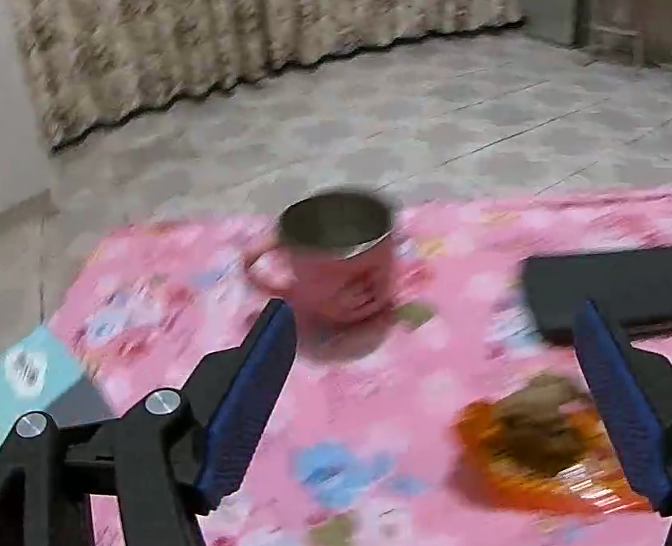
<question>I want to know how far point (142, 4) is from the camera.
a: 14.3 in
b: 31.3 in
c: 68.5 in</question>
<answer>c: 68.5 in</answer>
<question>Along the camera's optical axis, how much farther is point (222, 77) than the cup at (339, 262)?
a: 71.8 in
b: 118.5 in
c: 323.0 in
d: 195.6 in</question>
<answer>a: 71.8 in</answer>
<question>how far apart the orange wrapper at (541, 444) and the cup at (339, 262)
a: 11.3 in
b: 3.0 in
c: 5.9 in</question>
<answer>c: 5.9 in</answer>
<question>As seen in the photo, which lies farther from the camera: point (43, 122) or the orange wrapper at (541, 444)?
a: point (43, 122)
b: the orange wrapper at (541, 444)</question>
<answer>a: point (43, 122)</answer>
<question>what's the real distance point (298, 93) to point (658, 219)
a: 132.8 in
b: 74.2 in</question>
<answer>b: 74.2 in</answer>
